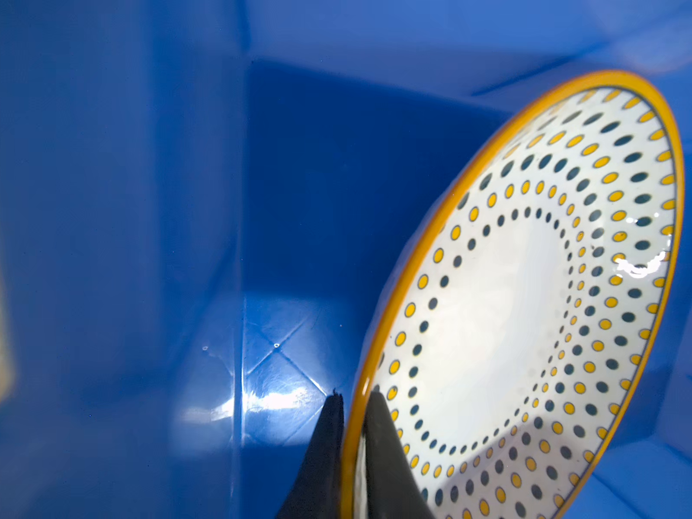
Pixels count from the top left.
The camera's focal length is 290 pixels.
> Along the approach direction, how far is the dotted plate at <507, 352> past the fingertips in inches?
2.7
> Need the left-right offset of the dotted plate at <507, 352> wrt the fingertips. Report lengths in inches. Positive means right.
3.7
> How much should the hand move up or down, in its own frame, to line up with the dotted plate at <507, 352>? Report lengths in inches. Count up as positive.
-1.7
